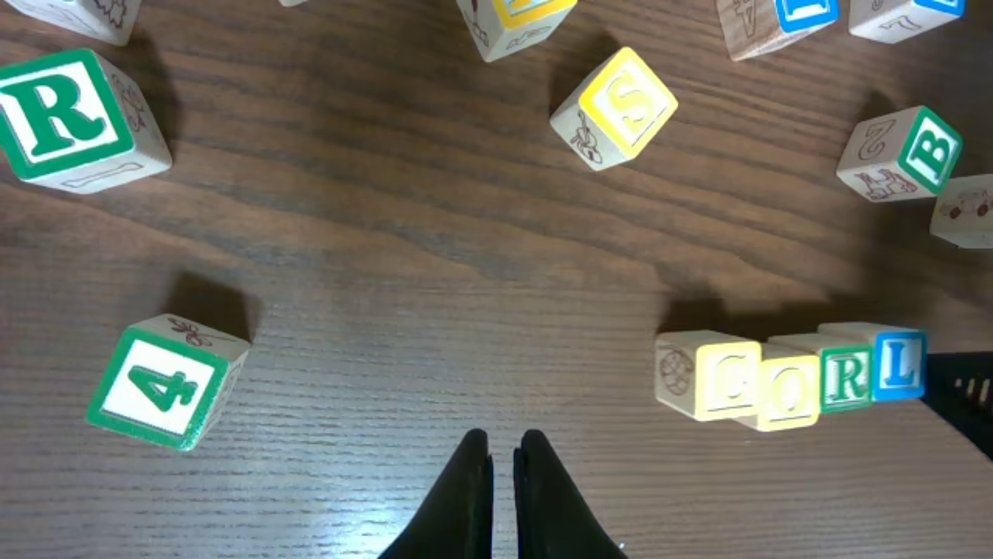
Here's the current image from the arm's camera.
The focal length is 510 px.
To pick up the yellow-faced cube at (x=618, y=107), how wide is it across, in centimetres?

Something like 3.9 centimetres.

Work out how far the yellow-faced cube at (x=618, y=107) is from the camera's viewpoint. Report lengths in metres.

The camera is 0.180 metres from the yellow-faced cube at (x=618, y=107).

